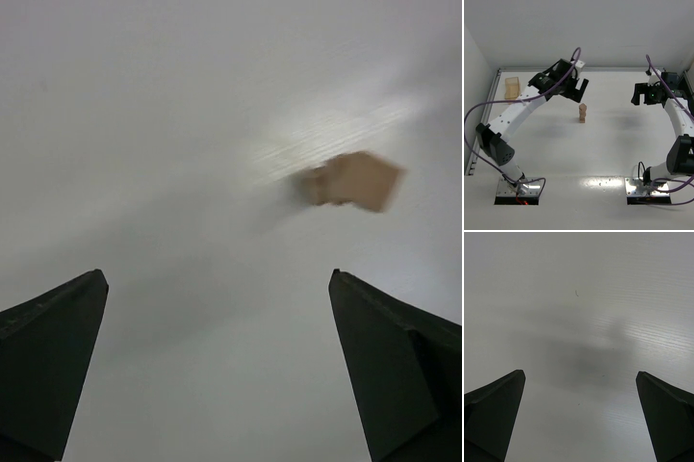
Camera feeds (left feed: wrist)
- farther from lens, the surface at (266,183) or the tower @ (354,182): surface at (266,183)
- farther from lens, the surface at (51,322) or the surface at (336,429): surface at (336,429)
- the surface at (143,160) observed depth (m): 0.376
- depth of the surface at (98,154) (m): 0.377
